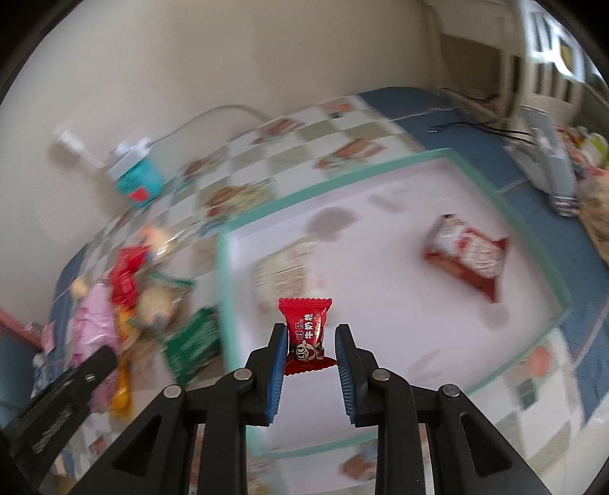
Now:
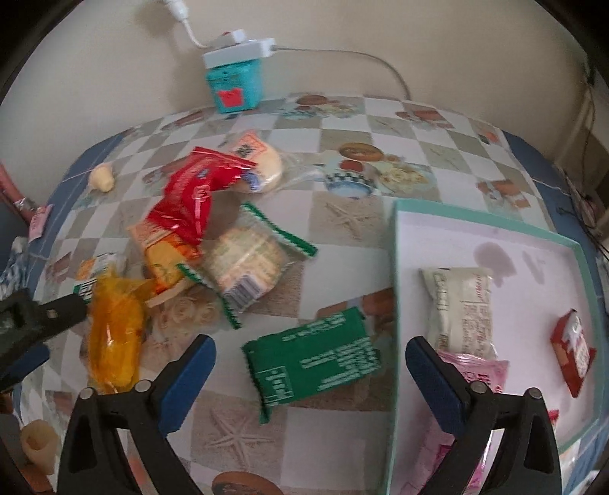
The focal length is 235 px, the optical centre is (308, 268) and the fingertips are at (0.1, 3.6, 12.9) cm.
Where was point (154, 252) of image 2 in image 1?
[117, 320]
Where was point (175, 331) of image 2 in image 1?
[141, 362]
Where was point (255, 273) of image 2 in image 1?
[161, 309]
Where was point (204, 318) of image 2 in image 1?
[151, 347]
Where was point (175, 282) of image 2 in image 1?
[129, 332]
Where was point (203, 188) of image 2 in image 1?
[124, 275]
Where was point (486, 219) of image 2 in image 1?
[308, 193]
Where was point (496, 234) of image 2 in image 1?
[328, 199]
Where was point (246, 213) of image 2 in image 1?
[150, 279]
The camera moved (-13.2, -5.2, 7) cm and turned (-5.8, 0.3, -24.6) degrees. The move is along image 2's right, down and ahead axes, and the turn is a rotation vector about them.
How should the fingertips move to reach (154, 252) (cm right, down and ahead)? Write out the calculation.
In image 1: (117, 320)
Lens distortion: too large to triangulate
Depth ≈ 15.1 cm
Right of the camera ≈ -11.8 cm
Down from the camera ≈ -1.2 cm
From the fingertips = (right, down, depth) − fingertips = (-11.8, -1.2, 15.1) − (0.1, 3.6, 12.9) = (-11.9, -4.8, 2.2) cm
Between the fingers? no
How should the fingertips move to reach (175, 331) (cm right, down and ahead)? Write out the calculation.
In image 1: (141, 362)
Lens distortion: significant, but it mostly cancels in the depth
With the camera's turn undone = (141, 362) rotated by (5.8, -0.3, 24.6) degrees = (124, 260)
Disparity in y = 260 − 331 = -71 px
Pixels from centre = 260 − 268 = -8 px
Depth = (focal length × move down − pixels from centre × move ahead) / disparity = (235 × (-5.2) − (-8) × 7) / (-71) = (-1222 − (-56)) / (-71) = -1166 / (-71) = 16.4 cm
Right of the camera ≈ -10.9 cm
Down from the camera ≈ 5.1 cm
From the fingertips = (right, down, depth) − fingertips = (-10.9, 5.1, 16.4) − (0.1, 3.6, 12.9) = (-11.0, 1.5, 3.5) cm
Between the fingers? no
